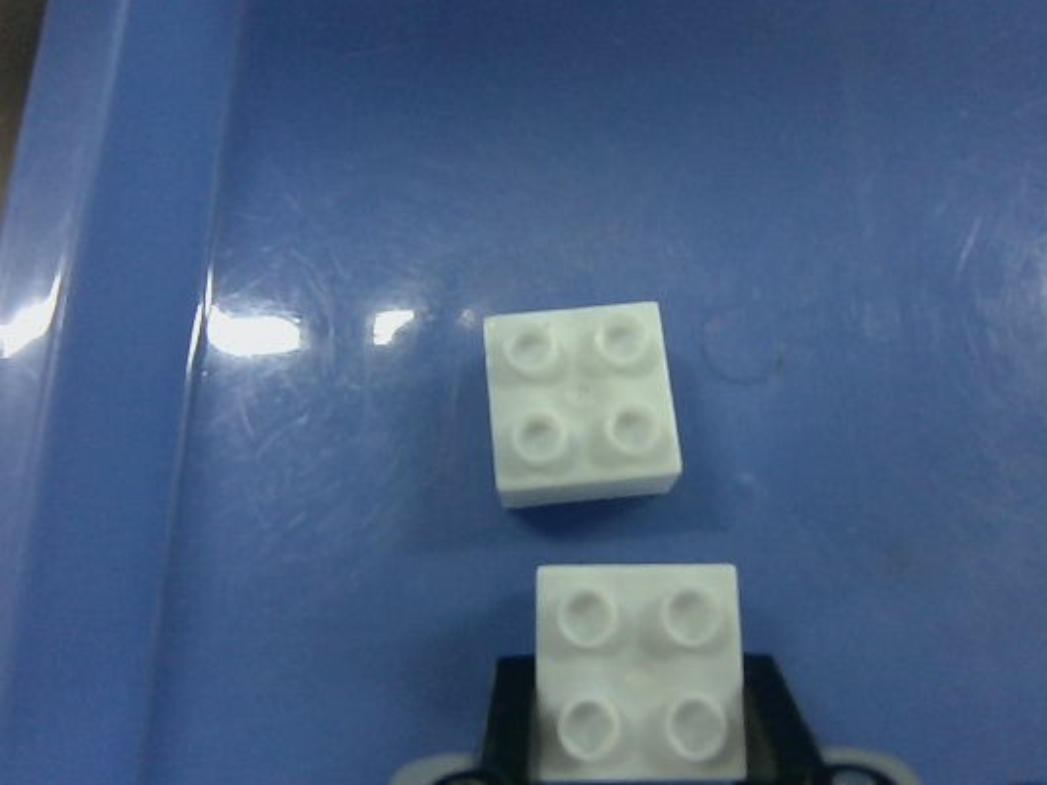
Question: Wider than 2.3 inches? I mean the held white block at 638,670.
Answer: no

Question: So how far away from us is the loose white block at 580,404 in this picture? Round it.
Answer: 6 inches

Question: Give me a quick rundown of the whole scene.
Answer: Two white toy bricks with four studs each are over a shiny blue surface with a raised edge on the left. One sits loose near the middle, and the other is held between dark gripper fingers at the bottom. Bright light reflections show on the left side.

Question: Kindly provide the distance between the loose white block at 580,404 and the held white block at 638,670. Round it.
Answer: 2 inches

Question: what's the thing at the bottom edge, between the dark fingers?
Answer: A white 2x2 toy brick

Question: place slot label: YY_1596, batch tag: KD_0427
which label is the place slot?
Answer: YY_1596

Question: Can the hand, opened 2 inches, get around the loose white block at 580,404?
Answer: yes

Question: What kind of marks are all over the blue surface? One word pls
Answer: Scratches

